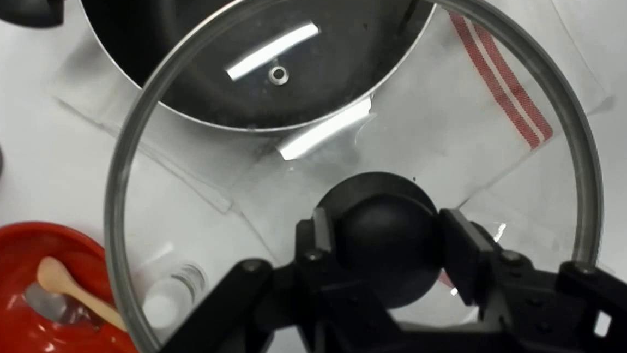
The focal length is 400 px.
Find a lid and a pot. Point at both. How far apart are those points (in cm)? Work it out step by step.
Lid: at (474, 106), depth ≈ 37.1 cm
Pot: at (251, 88), depth ≈ 37.6 cm
Gap across the image ≈ 20.8 cm
Depth gap = 37.6 - 37.1 = 0.5 cm
Total distance = sqrt(gap across the image^2 + depth gap^2) = sqrt(20.8^2 + 0.5^2) = 20.8 cm
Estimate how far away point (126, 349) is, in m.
0.386
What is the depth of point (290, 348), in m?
0.395
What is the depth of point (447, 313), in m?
0.383
